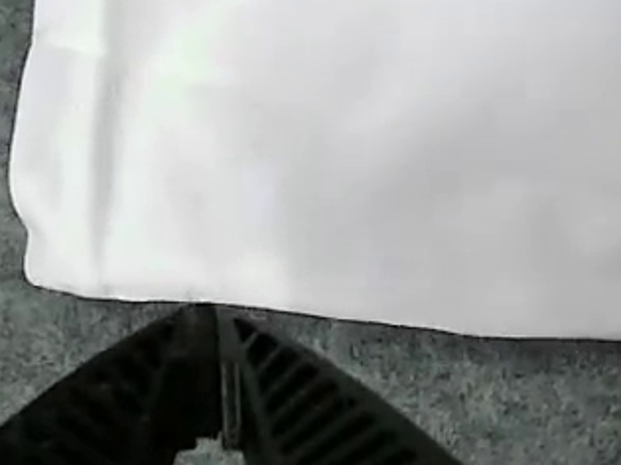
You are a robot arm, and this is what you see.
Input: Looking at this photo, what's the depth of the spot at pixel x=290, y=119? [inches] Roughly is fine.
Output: 7 inches
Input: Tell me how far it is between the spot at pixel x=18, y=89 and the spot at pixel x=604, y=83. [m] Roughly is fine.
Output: 0.12 meters
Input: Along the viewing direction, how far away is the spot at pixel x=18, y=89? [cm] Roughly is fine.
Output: 19 centimeters
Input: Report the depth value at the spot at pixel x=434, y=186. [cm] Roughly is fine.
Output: 18 centimeters
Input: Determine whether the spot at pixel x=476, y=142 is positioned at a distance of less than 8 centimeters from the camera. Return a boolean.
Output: False
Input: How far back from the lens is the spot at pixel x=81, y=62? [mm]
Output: 177 millimeters
